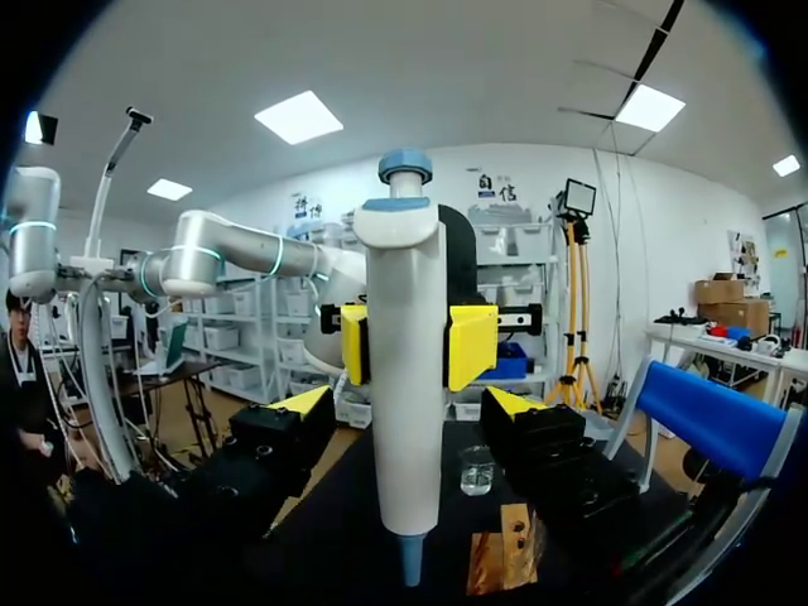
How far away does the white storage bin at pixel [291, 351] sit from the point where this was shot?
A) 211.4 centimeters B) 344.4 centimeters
A

